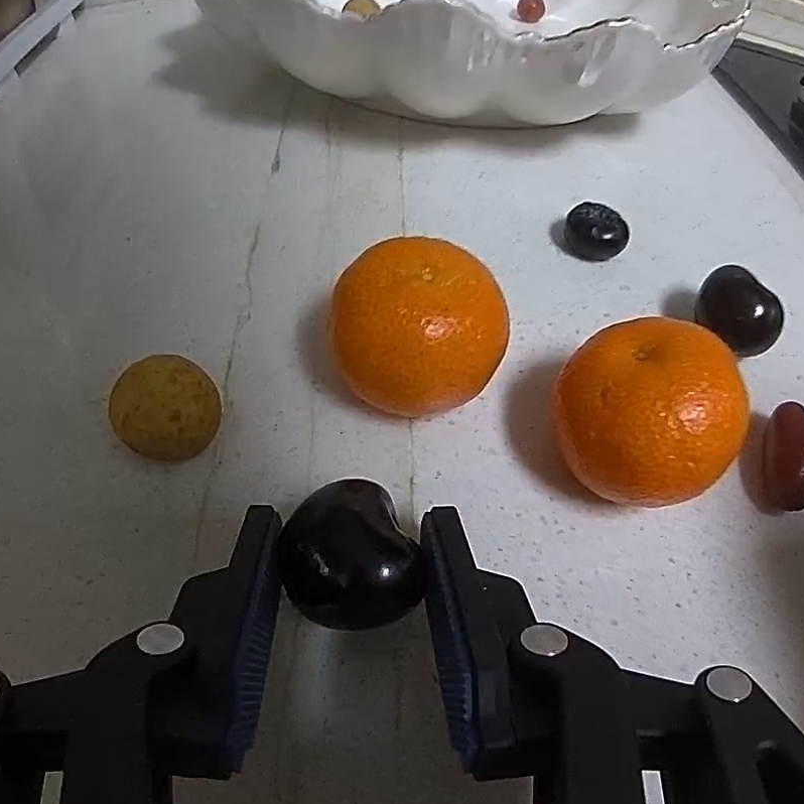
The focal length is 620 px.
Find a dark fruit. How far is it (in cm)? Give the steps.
Position in the image: (349, 565)
Edge pixels: (287, 594), (400, 529)
Size in the image = √((400 − 287)² + (594 − 529)²) = 130 px
Actual size ≈ 2.3 cm
Distance from the camera = focal length × actual size / size in the image = 620 × 2.3 / 130 = 11.0 cm
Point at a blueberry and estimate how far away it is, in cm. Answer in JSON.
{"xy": [595, 234], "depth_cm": 18.9}
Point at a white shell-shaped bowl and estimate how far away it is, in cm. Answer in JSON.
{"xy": [629, 33], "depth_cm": 16.6}
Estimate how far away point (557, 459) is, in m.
0.15
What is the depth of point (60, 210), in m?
0.22
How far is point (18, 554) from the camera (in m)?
0.13
